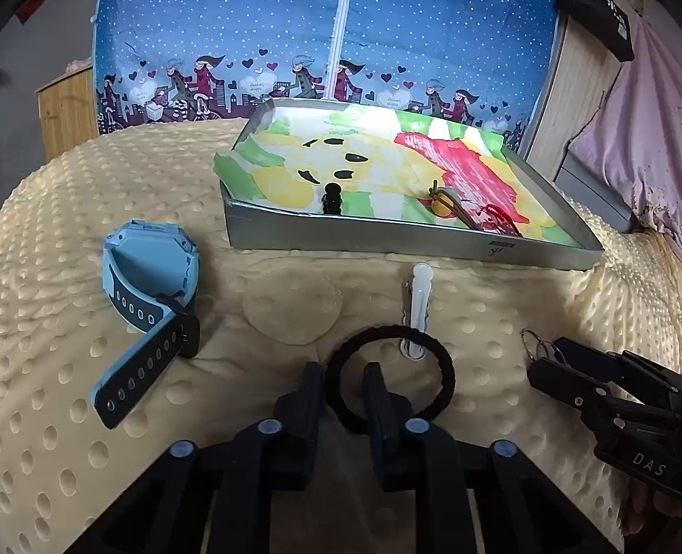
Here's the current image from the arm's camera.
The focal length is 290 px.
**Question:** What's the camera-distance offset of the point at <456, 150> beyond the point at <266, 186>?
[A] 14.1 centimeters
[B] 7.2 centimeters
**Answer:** A

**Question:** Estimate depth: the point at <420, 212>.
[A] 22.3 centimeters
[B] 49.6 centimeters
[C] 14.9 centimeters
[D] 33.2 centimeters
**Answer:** A

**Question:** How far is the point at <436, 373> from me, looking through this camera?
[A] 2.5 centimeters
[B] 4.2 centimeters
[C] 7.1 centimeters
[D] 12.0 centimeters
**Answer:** D

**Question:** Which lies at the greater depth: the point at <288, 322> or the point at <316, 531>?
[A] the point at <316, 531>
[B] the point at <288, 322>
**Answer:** B

